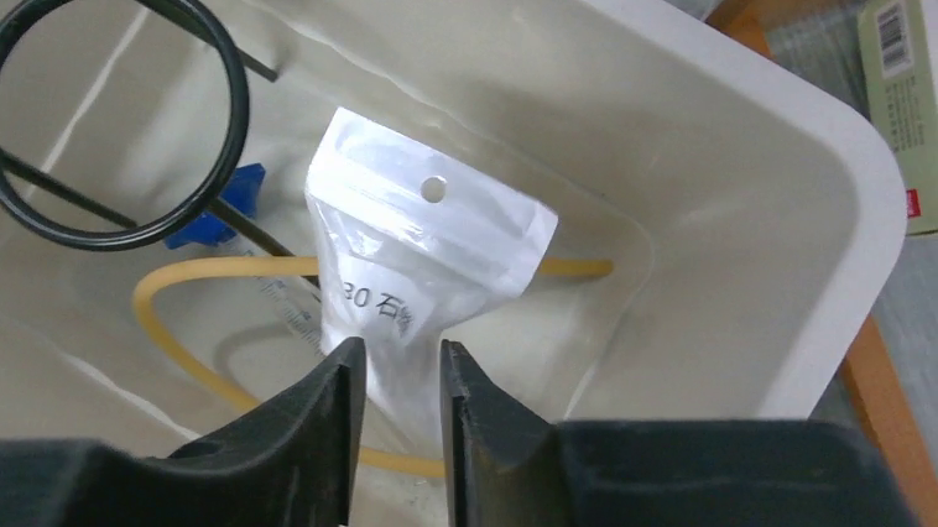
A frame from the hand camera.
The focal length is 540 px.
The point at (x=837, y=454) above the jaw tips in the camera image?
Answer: No.
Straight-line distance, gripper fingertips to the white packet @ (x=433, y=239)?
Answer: ~3.4 cm.
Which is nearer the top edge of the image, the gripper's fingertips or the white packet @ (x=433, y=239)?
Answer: The white packet @ (x=433, y=239).
